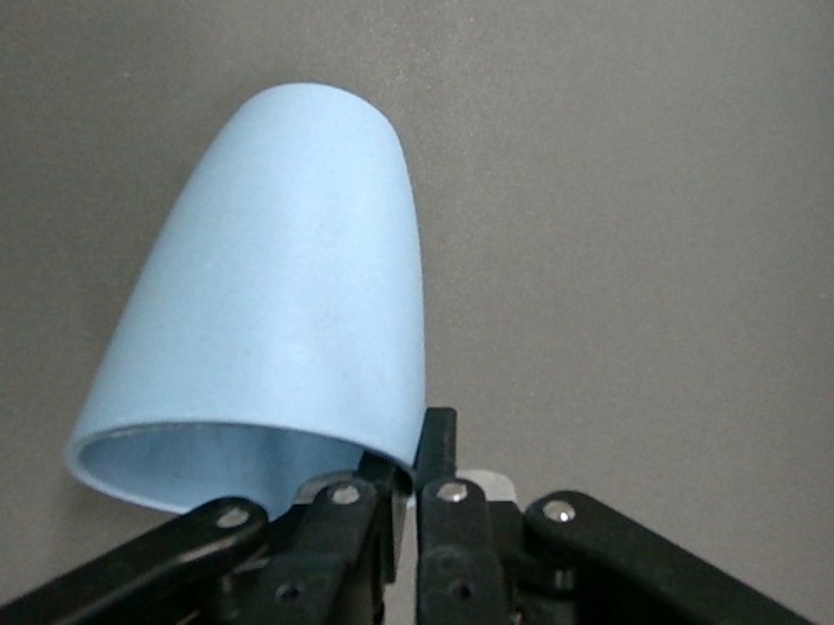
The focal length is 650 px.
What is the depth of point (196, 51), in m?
0.228
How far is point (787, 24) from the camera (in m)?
0.314
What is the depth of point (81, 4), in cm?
22.0
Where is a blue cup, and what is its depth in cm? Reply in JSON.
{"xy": [265, 356], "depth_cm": 12.6}
